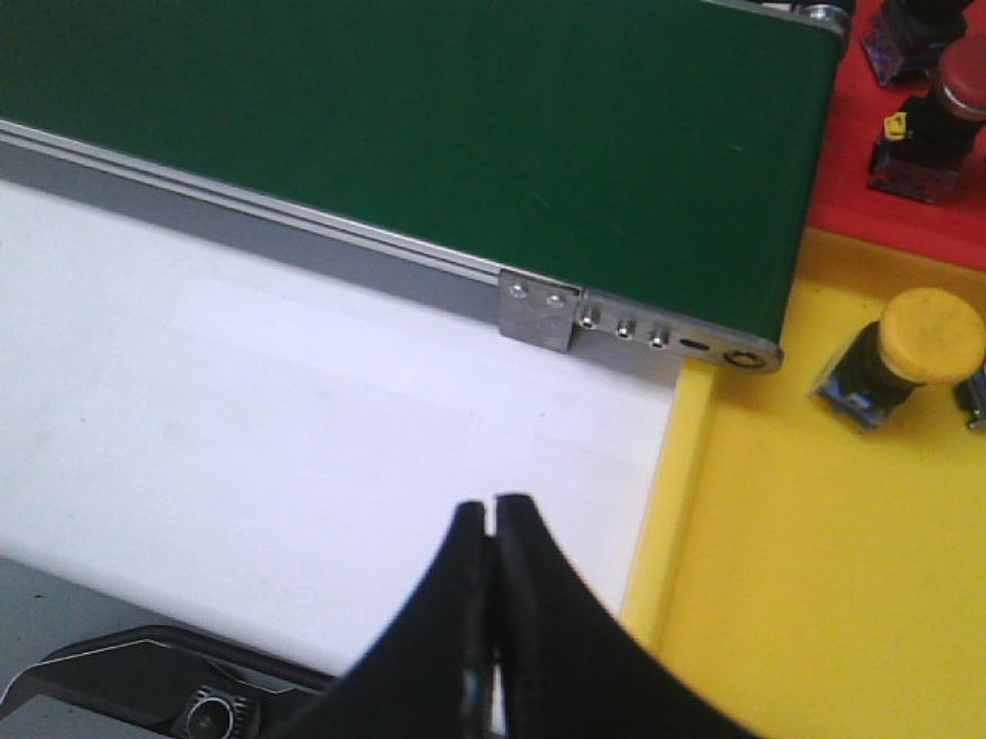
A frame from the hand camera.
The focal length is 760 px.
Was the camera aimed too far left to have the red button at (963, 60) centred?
Yes

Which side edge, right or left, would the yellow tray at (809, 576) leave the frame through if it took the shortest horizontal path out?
Right

